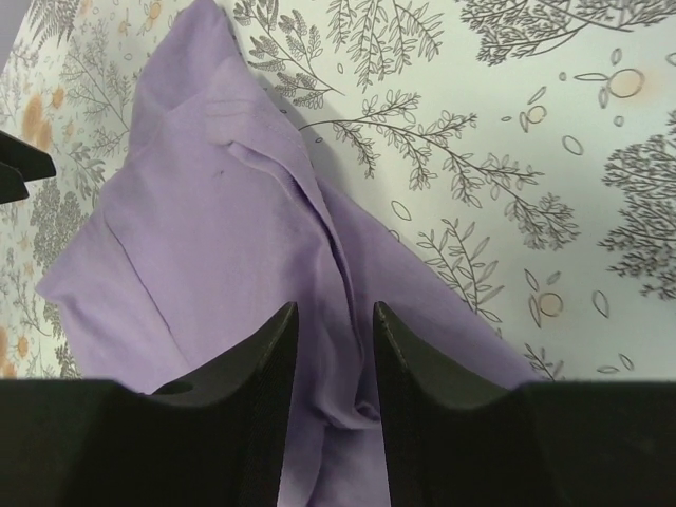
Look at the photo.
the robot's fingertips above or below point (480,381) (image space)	above
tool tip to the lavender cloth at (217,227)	9.0 centimeters
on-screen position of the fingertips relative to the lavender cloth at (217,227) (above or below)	below
